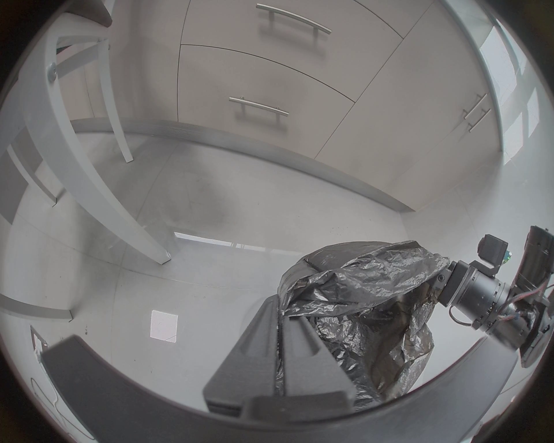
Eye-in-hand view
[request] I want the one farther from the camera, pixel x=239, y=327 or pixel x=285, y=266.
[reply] Pixel x=285, y=266
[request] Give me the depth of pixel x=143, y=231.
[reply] About 18.5 centimeters
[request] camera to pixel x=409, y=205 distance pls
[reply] About 66.6 centimeters
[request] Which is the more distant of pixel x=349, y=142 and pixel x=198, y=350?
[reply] Pixel x=349, y=142
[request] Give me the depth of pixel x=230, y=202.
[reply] About 42.0 centimeters
